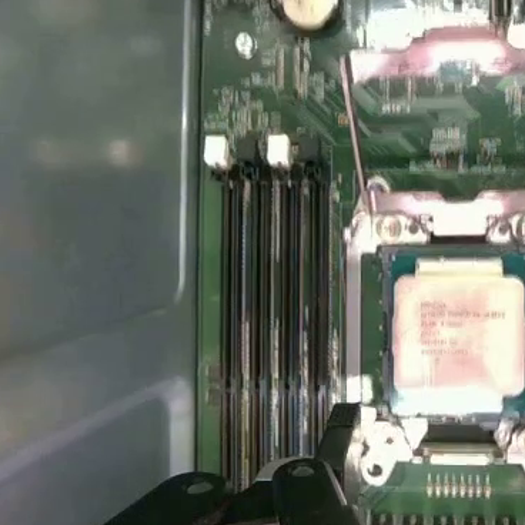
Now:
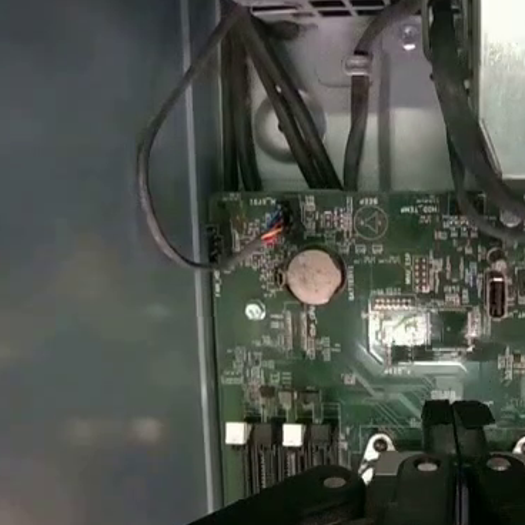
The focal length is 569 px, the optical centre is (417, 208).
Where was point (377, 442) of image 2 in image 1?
[373, 189]
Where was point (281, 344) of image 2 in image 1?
[272, 83]
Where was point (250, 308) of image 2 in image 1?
[240, 40]
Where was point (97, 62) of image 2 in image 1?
out of view
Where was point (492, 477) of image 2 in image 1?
on the gripper
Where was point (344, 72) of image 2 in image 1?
out of view
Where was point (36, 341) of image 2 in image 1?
out of view
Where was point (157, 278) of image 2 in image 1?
out of view
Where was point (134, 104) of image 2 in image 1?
out of view
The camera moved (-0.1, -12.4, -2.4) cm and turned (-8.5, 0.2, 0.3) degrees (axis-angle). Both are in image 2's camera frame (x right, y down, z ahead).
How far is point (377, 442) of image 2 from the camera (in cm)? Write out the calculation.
In image 1: (373, 189)
Lens distortion: small
Corrected for the turn = (373, 189) rotated by (8.5, -0.2, -0.3) degrees = (370, 104)
Parallax in y = 104 - 442 = -338 px
Pixels from centre = 104 - 208 = -104 px
Depth = (focal length · move down - pixels from centre · move ahead) / parallax = (569 · (-12.4) - (-104) · (-2.4)) / (-338) = (-7055.6 - 249.6) / (-338) = -7305.2 / (-338) = 21.6 cm
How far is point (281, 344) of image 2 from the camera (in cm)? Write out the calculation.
In image 1: (272, 83)
Lens distortion: small
Corrected for the turn = (272, 83) rotated by (8.5, -0.2, -0.3) degrees = (262, -9)
Parallax in y = -9 - 344 = -353 px
Pixels from centre = -9 - 208 = -217 px
Depth = (focal length · move down - pixels from centre · move ahead) / parallax = (569 · (-12.4) - (-217) · (-2.4)) / (-353) = (-7055.6 - 520.8) / (-353) = -7576.4 / (-353) = 21.5 cm
